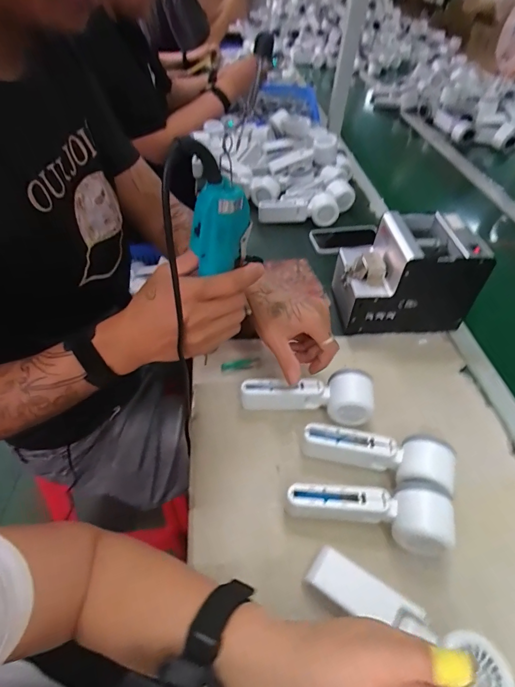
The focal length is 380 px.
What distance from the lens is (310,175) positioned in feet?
2.677

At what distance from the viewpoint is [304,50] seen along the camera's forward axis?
1558mm

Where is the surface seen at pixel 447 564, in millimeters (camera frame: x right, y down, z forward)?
(193, 225, 388)

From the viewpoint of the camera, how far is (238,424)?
18.86 inches

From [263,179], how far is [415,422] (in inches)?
22.66

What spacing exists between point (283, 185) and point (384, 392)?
0.522 m

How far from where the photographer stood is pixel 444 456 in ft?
1.354

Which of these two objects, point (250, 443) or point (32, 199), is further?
point (250, 443)

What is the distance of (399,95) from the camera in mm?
1234

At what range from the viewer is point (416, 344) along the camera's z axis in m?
0.584

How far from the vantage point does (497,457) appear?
1.543 feet

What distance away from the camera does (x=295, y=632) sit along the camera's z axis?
0.246 meters

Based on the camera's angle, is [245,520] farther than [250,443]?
No

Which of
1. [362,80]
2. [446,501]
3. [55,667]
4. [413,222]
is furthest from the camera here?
[362,80]

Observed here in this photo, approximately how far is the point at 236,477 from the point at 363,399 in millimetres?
176

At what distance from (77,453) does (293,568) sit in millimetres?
371

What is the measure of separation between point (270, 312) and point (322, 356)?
85 millimetres

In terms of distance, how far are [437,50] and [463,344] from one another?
1674 mm

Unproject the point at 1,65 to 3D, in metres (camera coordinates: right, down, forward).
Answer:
(-0.210, -0.229, 0.315)

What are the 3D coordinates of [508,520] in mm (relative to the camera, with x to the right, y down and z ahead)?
(290, 205, 442)

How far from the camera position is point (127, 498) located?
58.9 centimetres

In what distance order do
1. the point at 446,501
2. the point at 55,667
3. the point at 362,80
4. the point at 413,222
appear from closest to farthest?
the point at 446,501, the point at 55,667, the point at 413,222, the point at 362,80

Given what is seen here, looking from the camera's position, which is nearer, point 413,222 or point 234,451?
point 234,451
